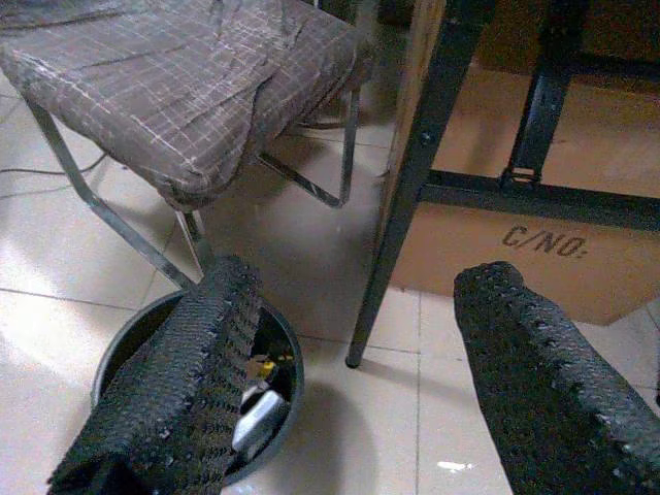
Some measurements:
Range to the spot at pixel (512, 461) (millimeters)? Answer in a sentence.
Judging by eye, the spot at pixel (512, 461) is 76 mm from the camera.
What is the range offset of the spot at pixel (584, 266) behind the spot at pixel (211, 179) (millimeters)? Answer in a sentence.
Relative to the camera, the spot at pixel (584, 266) is deeper than the spot at pixel (211, 179) by 171 mm.
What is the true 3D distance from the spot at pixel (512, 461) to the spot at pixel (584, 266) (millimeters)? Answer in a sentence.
The spot at pixel (584, 266) lies at a distance from the spot at pixel (512, 461) of about 675 mm.
